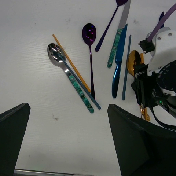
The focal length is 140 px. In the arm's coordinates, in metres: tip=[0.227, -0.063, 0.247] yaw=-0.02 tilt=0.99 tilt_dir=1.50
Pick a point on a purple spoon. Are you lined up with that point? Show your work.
Purple spoon: at (89, 36)
Spot straight below the gripper: (64, 106)
Gap right in the picture ≈ 0.062 m
Gap up in the picture ≈ 0.182 m
Picture right, in the arm's axes = (cos(yaw), sin(yaw)) = (cos(-0.02), sin(-0.02)) = (1.000, -0.020)
Picture up, in the arm's axes = (-sin(yaw), cos(yaw)) = (0.020, 1.000)
Move = gap right × picture right + gap up × picture up = 0.062 × (1.000, -0.020) + 0.182 × (0.020, 1.000) = (0.066, 0.181) m
New position = tip + move = (0.227, -0.063) + (0.066, 0.181) = (0.293, 0.118) m
Distance to move = √(0.066² + 0.181²) = 0.193 m
Lined up (within 0.02 m)? 0.193 ≥ 0.02, so no
